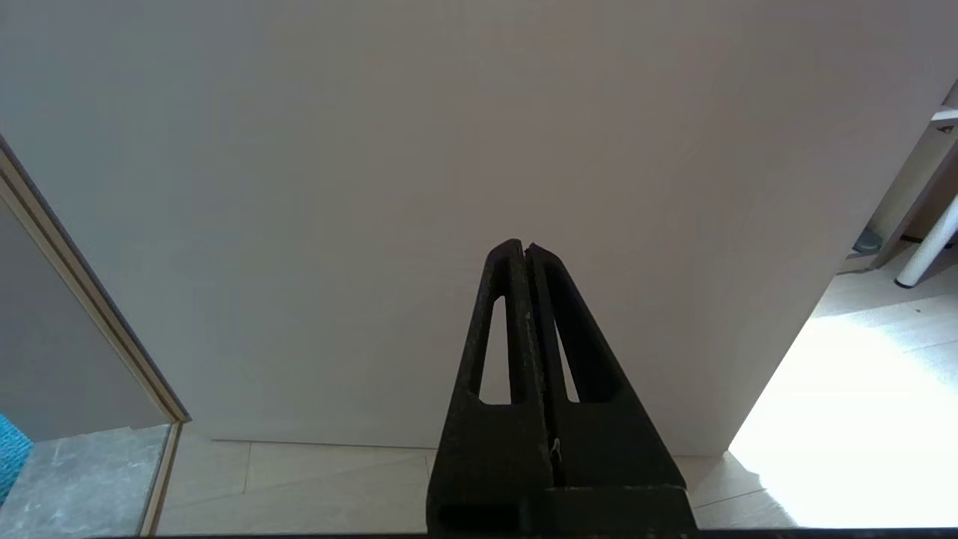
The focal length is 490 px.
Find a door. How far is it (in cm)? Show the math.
Position in the image: (374, 188)
Edges: (66, 227), (860, 227)
Apparent size = 860 - 66 = 794 px
Physical size ~ 93.4 cm
Depth = focal length * physical size / apparent size = 490 * 93.4 / 794 = 57.6 cm
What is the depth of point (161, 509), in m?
0.800
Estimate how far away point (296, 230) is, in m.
0.572
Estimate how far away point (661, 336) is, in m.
0.669
